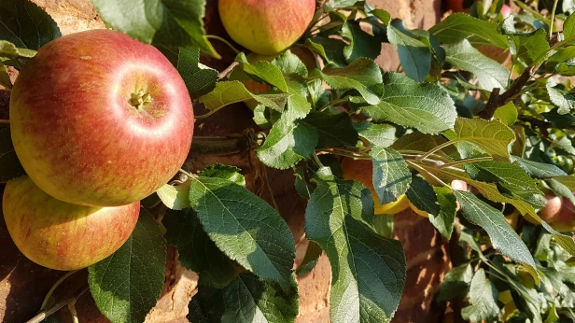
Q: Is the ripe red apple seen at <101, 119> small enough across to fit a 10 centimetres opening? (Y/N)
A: Y.
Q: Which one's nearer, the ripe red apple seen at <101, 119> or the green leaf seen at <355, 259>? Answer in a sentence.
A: Of the ripe red apple seen at <101, 119> and the green leaf seen at <355, 259>, nearest the camera position is the ripe red apple.
